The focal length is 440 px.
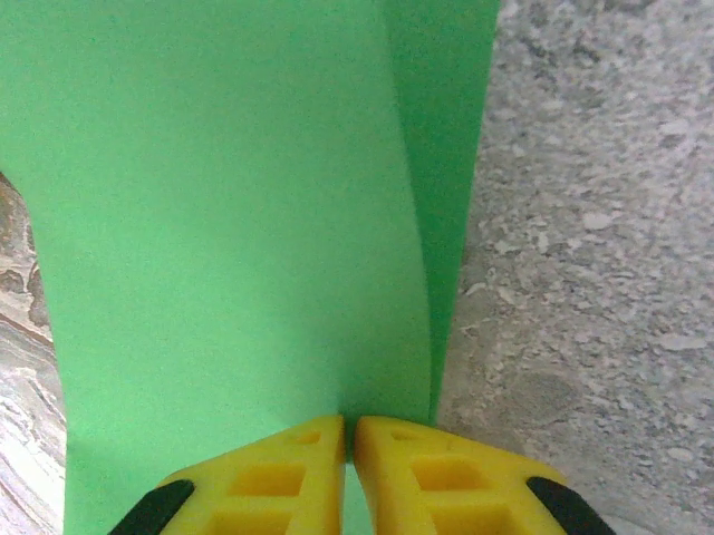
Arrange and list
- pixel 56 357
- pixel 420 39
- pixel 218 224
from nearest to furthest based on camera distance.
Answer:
pixel 420 39
pixel 218 224
pixel 56 357

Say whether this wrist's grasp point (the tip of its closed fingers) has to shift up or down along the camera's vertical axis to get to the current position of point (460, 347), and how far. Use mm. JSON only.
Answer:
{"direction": "up", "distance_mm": 21}

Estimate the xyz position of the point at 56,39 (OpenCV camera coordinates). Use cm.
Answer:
(-5.9, -4.5, 8.5)

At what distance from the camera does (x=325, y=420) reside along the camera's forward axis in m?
0.085

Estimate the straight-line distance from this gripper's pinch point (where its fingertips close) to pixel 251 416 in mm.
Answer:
26

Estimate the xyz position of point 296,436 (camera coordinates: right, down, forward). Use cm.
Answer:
(-1.1, 3.1, 7.9)

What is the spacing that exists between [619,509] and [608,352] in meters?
0.032

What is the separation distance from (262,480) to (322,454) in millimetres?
10

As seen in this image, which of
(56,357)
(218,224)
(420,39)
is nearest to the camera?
(420,39)

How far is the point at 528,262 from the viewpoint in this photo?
0.228 ft

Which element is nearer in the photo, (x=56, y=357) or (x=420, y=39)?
(x=420, y=39)

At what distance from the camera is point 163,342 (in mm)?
102

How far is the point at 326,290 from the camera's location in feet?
0.271

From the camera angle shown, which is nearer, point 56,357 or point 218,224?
point 218,224

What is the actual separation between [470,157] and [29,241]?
0.106 meters

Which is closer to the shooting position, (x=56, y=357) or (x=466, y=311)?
(x=466, y=311)

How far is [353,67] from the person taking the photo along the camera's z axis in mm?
68

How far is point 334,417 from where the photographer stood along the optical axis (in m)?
0.087

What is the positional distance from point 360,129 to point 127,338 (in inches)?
3.06

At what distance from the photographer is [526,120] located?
0.063 m

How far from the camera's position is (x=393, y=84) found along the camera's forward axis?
67mm

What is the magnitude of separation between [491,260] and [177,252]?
63 mm

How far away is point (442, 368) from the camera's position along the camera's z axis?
80 millimetres

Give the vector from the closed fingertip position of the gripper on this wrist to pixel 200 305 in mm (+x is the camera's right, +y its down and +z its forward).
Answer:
(-35, -27, 1)

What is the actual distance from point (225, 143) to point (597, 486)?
92 millimetres

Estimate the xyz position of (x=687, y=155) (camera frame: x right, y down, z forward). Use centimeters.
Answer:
(4.4, -1.5, 5.8)

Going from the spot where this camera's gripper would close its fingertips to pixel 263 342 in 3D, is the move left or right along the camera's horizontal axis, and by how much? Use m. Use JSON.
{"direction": "left", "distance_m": 0.021}
